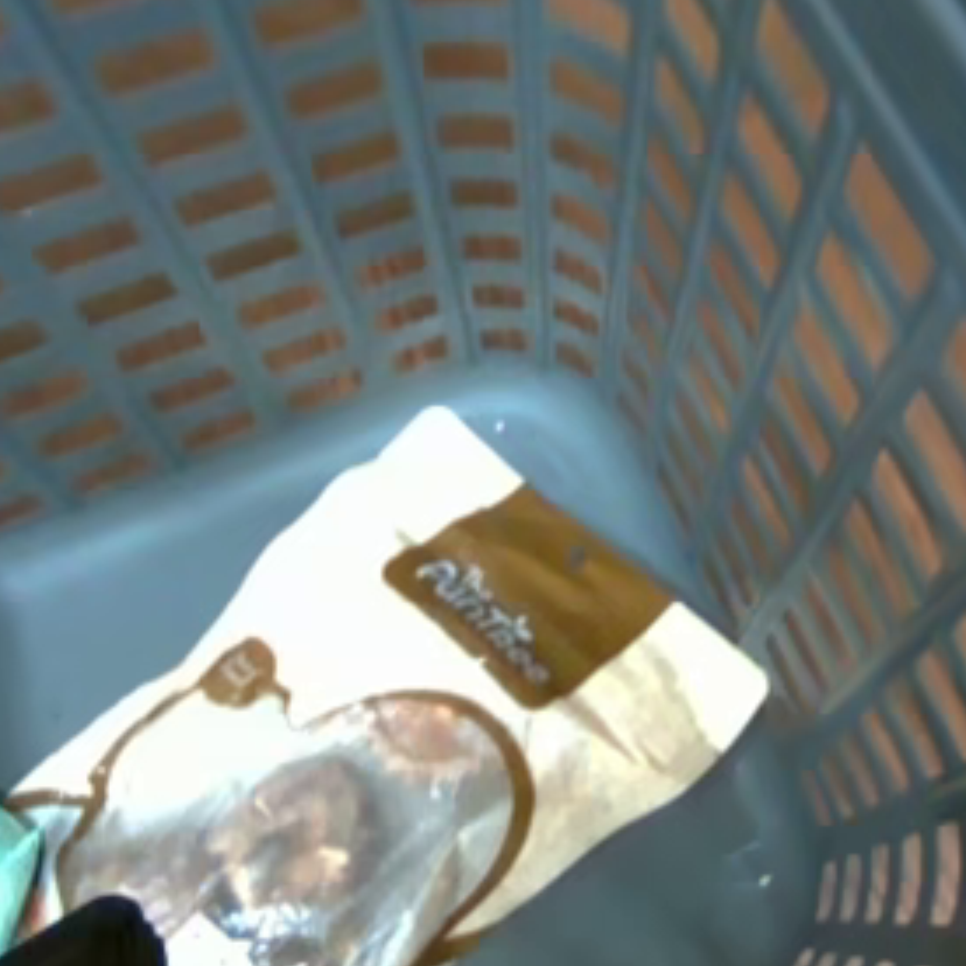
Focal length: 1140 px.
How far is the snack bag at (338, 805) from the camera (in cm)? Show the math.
Physical span ≈ 12.0 cm
Edges: (186, 660), (474, 936)
Apparent span = √((474 - 186)² + (936 - 660)²) = 399 px
Depth = focal length · physical span / apparent span = 1140 · 12.0 / 399 = 34.3 cm
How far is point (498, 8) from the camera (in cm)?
24.7
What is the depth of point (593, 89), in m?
0.26
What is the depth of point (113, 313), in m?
0.29
